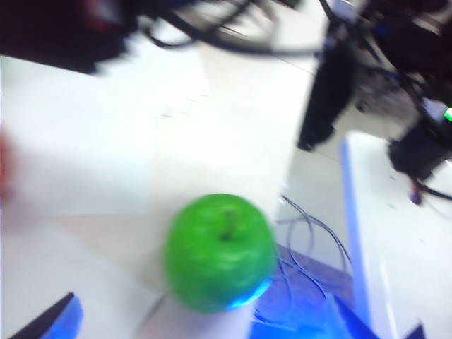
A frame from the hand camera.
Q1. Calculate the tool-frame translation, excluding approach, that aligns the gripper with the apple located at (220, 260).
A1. right by 0.2 cm; down by 6.4 cm

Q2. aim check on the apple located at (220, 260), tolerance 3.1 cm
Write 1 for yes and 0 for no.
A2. 0

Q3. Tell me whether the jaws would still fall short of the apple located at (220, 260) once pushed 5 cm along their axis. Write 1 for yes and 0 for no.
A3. 1

